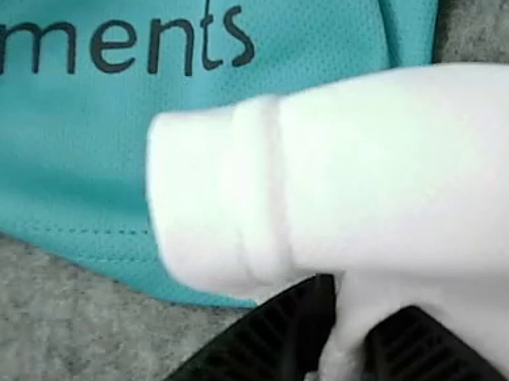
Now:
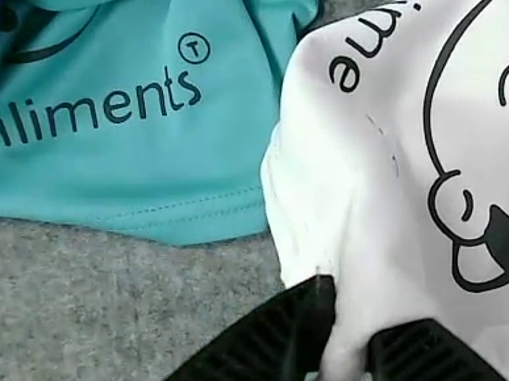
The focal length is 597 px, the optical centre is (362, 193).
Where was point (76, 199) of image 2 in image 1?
[9, 185]
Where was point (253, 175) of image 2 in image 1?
hidden
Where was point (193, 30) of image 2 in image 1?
out of view
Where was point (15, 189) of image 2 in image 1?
out of view
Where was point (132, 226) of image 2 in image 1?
[91, 252]
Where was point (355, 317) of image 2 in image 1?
moved
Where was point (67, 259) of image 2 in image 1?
out of view
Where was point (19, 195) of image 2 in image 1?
out of view
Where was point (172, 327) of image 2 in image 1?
out of view
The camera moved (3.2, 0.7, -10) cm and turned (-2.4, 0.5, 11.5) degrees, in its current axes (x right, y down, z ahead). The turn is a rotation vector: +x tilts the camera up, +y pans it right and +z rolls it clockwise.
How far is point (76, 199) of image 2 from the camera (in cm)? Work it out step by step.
Match in image 1: (9, 185)
Lens distortion: small
Without the rotation = (9, 185) rotated by (2.4, -0.5, -11.5) degrees = (5, 231)
Disparity in x = 5 - 76 = -71 px
Pixels from centre = 5 - 362 = -357 px
Depth = (focal length * move right - pixels from centre * move ahead) / disparity = (597 * 3.2 - (-357) * (-10)) / (-71) = (1910.4 - 3570) / (-71) = -1659.6 / (-71) = 23.4 cm
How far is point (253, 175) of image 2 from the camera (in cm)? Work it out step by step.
Match in image 1: hidden, so can't triangulate
Depth by eye: about 23.7 cm
